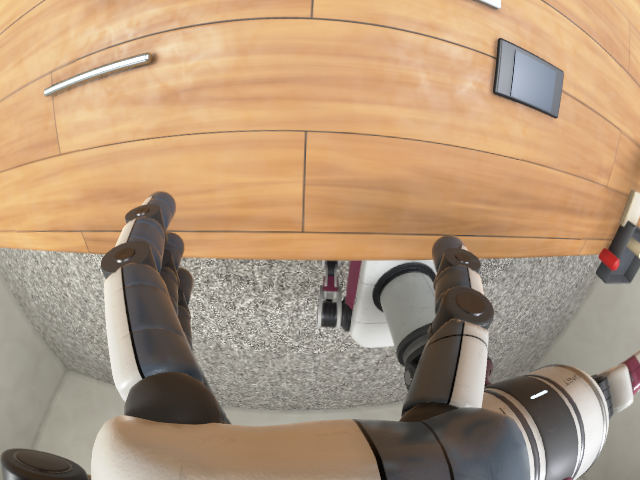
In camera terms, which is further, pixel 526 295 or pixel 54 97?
pixel 526 295

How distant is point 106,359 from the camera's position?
184.3cm

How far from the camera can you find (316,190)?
12.68 inches

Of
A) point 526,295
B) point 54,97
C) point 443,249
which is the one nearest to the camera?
point 443,249

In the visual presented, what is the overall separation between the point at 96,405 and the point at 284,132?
345.7cm

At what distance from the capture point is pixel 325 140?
291 millimetres

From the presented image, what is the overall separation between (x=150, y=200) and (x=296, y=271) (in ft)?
4.247

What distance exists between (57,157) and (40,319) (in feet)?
9.517

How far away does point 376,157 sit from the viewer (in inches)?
11.98

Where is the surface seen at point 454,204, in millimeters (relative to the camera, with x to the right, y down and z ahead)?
(187, -49, 342)

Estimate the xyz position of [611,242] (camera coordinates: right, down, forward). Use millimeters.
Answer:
(775, 7, 416)

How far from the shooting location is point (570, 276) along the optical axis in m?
1.648

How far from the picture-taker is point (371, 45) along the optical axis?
23.6cm

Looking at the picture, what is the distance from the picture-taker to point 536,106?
0.257 m

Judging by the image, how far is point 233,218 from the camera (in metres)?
0.334

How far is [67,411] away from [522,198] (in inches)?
155.00

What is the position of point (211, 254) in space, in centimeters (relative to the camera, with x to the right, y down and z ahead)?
(-15.3, 2.0, 36.0)

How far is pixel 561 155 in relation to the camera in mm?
303

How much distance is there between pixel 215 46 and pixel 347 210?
9.97 inches

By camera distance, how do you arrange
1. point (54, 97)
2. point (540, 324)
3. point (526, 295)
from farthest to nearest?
point (540, 324) > point (526, 295) > point (54, 97)

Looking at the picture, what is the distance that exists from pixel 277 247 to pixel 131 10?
1.223ft

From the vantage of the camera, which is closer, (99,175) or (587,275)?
(99,175)

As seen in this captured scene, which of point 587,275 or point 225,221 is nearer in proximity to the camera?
point 225,221
